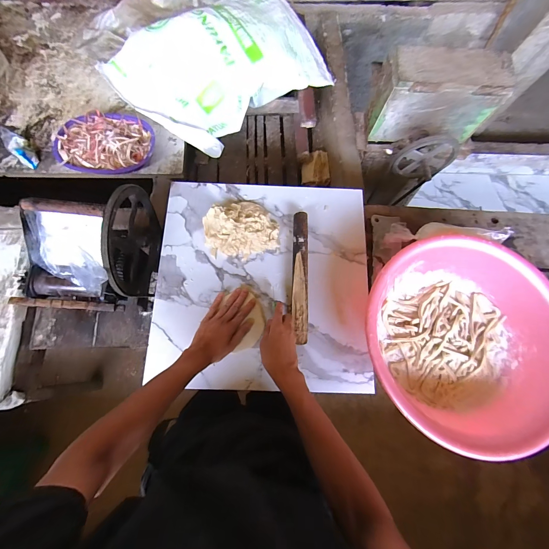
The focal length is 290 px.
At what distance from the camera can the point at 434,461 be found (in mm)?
1470

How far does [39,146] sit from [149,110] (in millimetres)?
390

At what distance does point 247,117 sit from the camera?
4.115ft

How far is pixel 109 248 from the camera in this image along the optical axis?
55.5 centimetres

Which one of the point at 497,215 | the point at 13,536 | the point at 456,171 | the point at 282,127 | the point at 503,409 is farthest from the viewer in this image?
the point at 456,171

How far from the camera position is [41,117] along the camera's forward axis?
100.1 cm

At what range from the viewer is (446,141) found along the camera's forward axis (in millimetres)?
874

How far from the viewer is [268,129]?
1.255 meters

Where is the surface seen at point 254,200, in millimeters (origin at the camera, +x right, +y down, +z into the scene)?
(-50, -189, 727)

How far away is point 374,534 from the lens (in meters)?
0.348

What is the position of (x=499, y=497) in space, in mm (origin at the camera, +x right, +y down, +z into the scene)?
(1092, 1083, 1383)

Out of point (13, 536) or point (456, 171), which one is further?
point (456, 171)

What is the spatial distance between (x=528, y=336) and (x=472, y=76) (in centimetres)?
71.6

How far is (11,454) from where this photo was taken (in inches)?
46.74

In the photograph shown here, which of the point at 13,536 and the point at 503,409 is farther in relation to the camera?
the point at 503,409

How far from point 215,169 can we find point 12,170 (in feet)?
2.180

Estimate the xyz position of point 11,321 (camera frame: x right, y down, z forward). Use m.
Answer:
(-0.771, 0.138, 0.836)

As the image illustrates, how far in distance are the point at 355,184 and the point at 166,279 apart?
0.762 metres

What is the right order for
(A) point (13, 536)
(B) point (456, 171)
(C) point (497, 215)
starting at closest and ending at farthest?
(A) point (13, 536) < (C) point (497, 215) < (B) point (456, 171)

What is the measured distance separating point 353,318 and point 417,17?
5.050 ft

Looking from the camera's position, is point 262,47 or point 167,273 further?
point 262,47

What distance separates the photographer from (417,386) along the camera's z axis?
2.087ft

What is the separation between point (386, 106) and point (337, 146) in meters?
0.220
